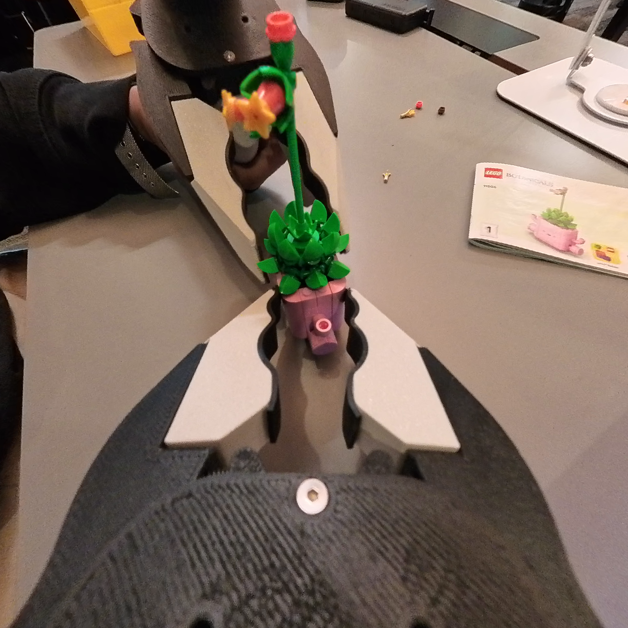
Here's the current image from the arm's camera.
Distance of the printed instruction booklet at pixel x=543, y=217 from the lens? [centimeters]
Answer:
21.5 cm.
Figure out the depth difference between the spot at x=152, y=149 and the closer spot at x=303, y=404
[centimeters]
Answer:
6.6 cm.
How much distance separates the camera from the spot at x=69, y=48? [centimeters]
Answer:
44.2 cm.
